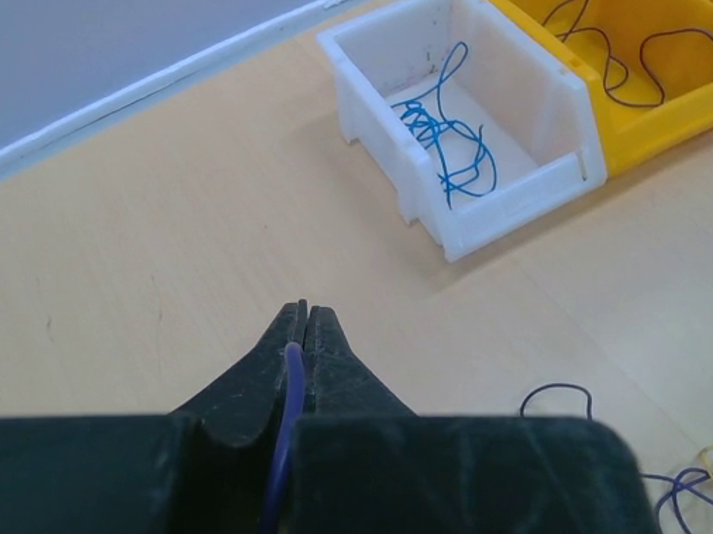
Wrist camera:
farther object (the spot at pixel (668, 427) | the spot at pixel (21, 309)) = the spot at pixel (21, 309)
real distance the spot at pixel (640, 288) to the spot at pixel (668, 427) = 8.7 cm
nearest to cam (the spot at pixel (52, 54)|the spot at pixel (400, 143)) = the spot at pixel (400, 143)
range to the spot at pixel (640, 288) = 35.3 cm
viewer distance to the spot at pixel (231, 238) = 39.5 cm
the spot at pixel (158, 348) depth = 35.5 cm
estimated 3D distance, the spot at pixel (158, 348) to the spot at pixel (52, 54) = 26.8 cm
